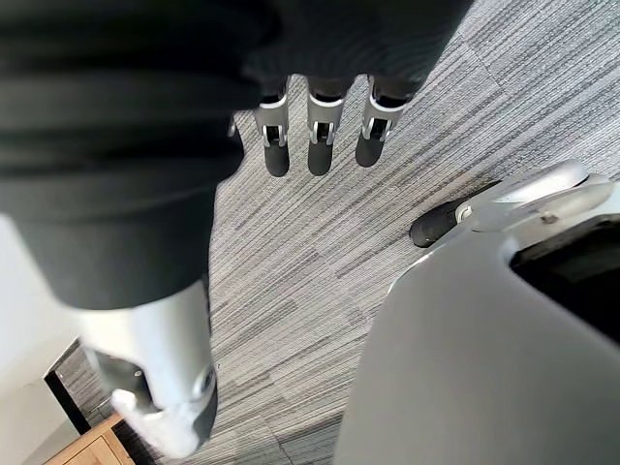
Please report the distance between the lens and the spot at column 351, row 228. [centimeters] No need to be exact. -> 62 cm
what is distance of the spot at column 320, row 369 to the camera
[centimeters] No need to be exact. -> 75 cm
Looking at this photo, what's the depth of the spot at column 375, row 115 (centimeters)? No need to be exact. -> 14 cm
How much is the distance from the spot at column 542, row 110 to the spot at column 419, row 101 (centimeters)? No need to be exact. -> 19 cm
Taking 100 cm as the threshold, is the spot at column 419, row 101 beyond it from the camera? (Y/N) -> N
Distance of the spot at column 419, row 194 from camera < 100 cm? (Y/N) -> Y
